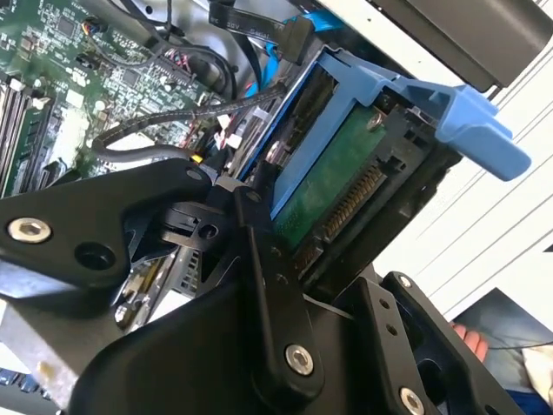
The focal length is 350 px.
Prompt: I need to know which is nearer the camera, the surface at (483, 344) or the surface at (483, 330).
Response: The surface at (483, 344).

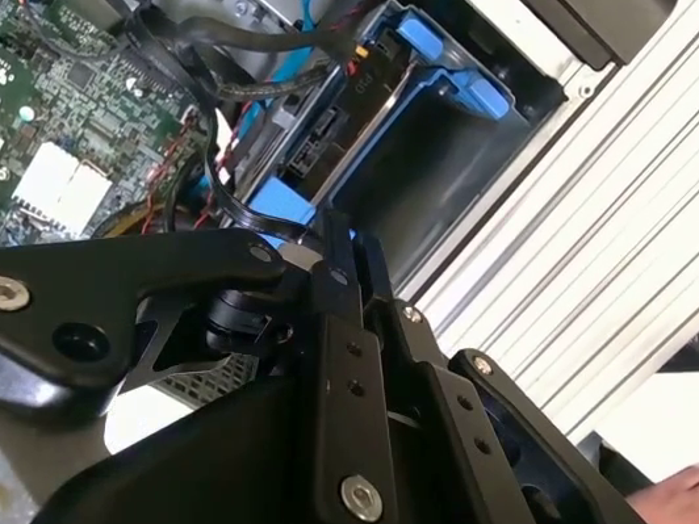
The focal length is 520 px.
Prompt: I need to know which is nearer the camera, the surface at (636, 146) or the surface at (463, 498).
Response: The surface at (463, 498).

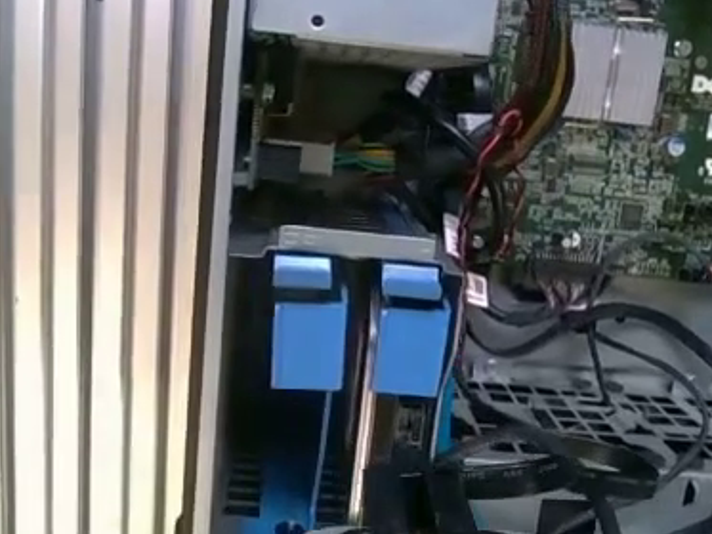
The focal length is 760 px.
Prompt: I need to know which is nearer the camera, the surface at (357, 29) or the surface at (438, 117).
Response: The surface at (357, 29).

